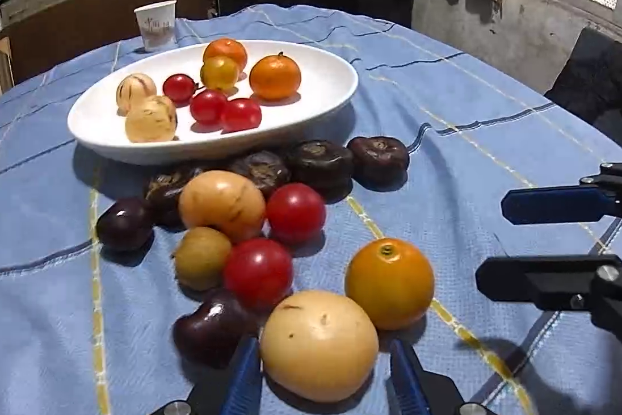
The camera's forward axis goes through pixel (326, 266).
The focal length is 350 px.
Along the camera axes (x right, y down, z forward), how far is the paper cup from the camera in each direction? Give signed values in m.
(-0.274, -0.391, 0.413)
